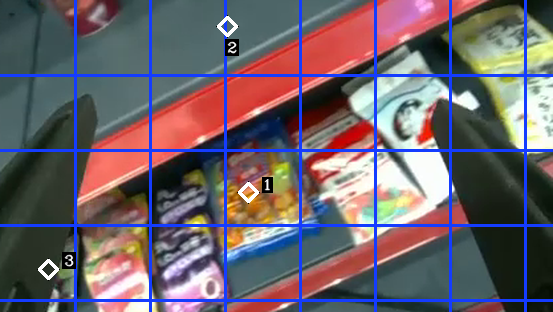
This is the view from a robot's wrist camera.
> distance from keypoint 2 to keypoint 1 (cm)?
40.0 cm
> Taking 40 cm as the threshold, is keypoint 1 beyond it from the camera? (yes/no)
Yes
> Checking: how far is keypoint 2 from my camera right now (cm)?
37.2 cm
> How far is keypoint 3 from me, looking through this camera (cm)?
9.3 cm
